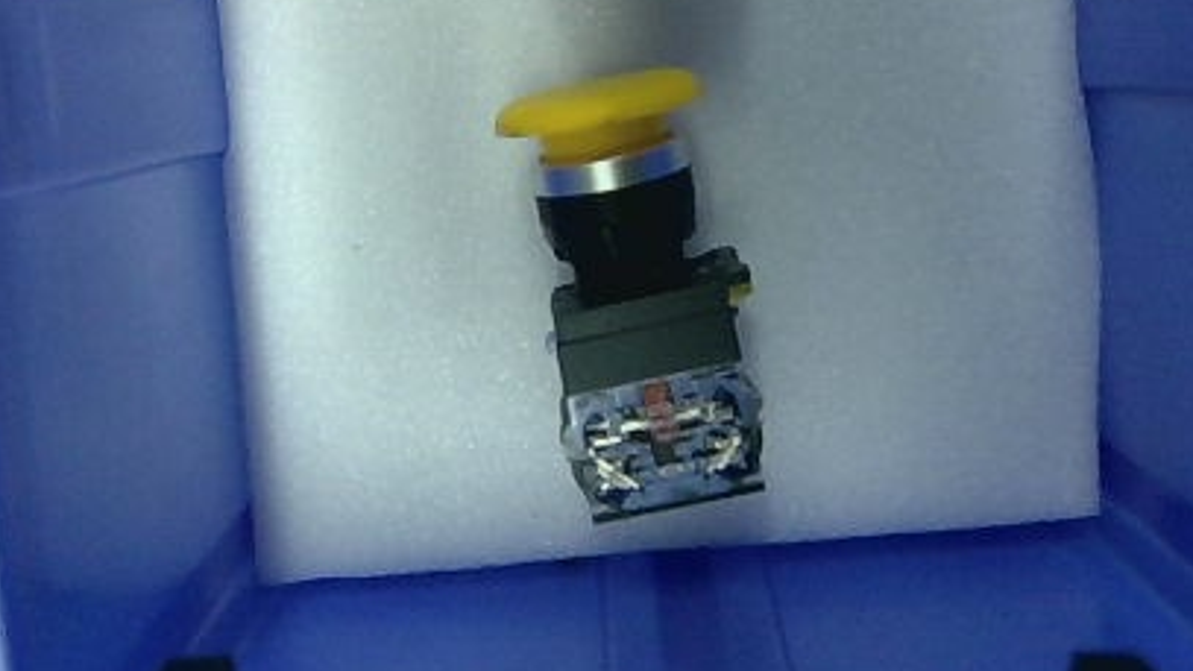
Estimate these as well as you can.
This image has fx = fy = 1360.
* **the yellow-capped button at (599, 118) real-world length:** 3.4 cm.
* **the yellow-capped button at (599, 118) width across:** 1.5 cm.
